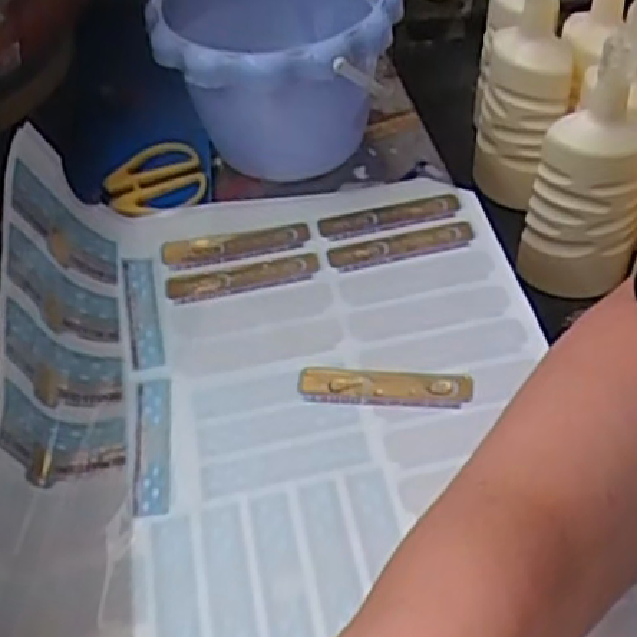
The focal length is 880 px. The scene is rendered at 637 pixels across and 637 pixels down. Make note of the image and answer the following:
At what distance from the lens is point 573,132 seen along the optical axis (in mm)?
736

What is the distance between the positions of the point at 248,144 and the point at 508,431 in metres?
0.319

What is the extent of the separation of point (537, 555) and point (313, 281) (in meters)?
0.309

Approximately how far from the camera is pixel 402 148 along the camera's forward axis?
617 millimetres

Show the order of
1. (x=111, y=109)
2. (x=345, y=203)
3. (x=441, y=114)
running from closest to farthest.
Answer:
(x=345, y=203)
(x=111, y=109)
(x=441, y=114)

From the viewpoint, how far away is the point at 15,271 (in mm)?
446

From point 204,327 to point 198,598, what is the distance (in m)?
0.164

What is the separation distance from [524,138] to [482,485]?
691 mm

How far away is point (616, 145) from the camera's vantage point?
73.3cm

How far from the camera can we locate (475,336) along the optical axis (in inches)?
19.48

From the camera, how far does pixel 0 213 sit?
445 mm

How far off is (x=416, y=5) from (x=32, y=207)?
3.562 feet

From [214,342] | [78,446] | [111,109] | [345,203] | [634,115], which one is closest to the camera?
[78,446]

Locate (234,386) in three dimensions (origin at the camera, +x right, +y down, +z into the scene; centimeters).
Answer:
(-4.5, 3.7, 48.7)

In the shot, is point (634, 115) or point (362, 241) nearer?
point (362, 241)

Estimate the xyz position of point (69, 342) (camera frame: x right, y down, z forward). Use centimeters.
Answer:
(-13.5, 1.3, 49.2)

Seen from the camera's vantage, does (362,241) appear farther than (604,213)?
No

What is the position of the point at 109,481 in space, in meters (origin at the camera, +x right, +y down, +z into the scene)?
(-0.104, 0.081, 0.455)

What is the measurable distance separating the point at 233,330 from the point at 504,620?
0.318m

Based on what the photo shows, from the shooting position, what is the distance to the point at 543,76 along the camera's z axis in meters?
0.837

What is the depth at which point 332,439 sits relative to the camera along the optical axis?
0.456 m

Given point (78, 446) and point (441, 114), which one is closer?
point (78, 446)

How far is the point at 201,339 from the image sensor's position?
51.0cm
